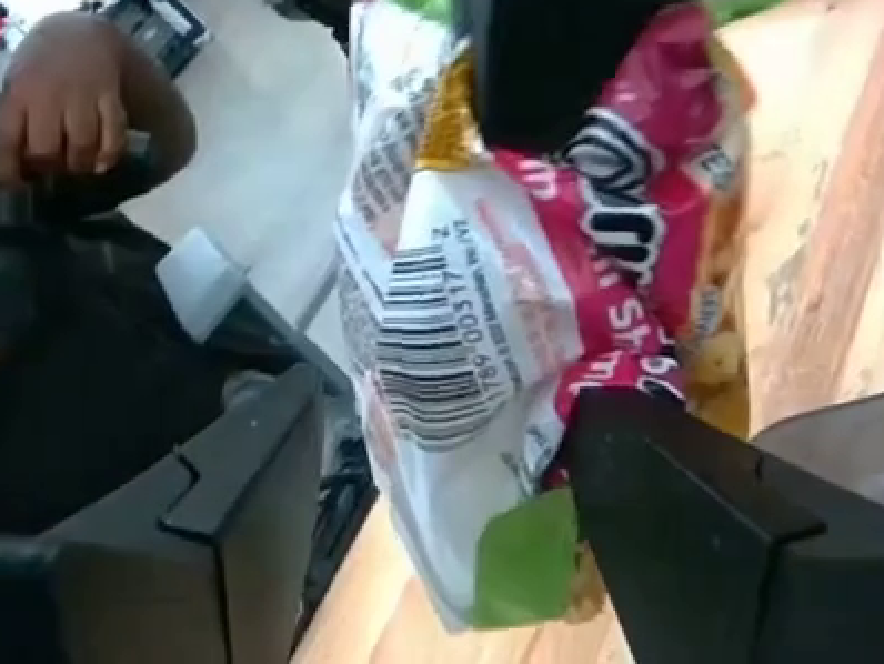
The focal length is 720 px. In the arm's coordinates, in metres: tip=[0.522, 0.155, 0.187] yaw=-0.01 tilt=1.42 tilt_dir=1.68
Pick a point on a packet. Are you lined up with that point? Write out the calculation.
Packet: at (480, 309)
Going straight down, the gripper lands at: (439, 389)
Offset right in the picture: about 0.015 m
Offset up in the picture: about -0.009 m, ignoring height (the point only appears above the landing spot because of the viewpoint)
Picture right, in the arm's axes = (cos(yaw), sin(yaw)) = (cos(-0.01), sin(-0.01)) = (1.000, -0.010)
Picture up, in the arm's axes = (-sin(yaw), cos(yaw)) = (0.010, 1.000)
Move = offset right * picture right + offset up * picture up = 0.015 * (1.000, -0.010) + (-0.009) * (0.010, 1.000) = (0.015, -0.009) m
New position = tip + move = (0.522, 0.155) + (0.015, -0.009) = (0.537, 0.146) m
Length of the move = sqrt(0.015^2 + (-0.009)^2) = 0.017 m
Lined up (within 0.02 m)? 0.017 < 0.02, so yes
